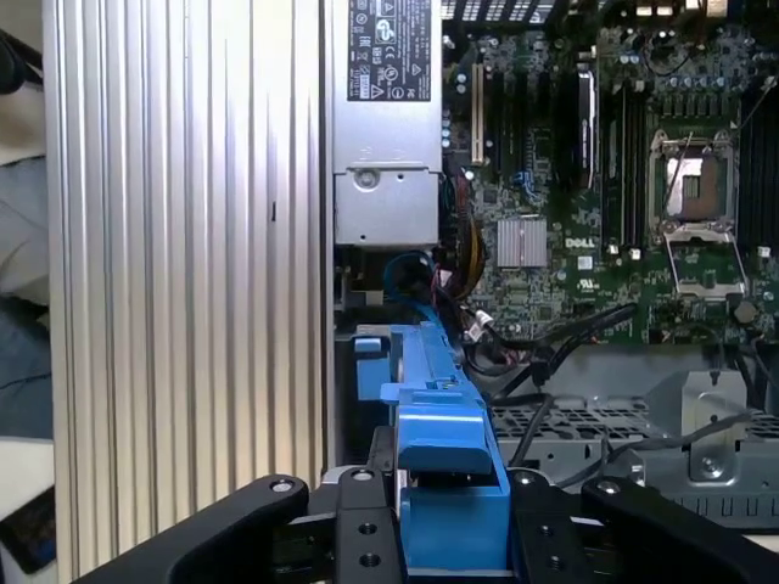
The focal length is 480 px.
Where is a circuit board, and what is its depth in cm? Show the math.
Location: (604, 260)
Edge pixels: (609, 29), (613, 341)
Apparent size = sqrt((613 - 609)**2 + (341 - 29)**2) = 312 px
Physical size ~ 27.4 cm
Distance = focal length * physical size / apparent size = 480 * 27.4 / 312 = 42.2 cm
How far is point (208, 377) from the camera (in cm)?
45.7
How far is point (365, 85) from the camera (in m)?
0.284
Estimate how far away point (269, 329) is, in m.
0.457
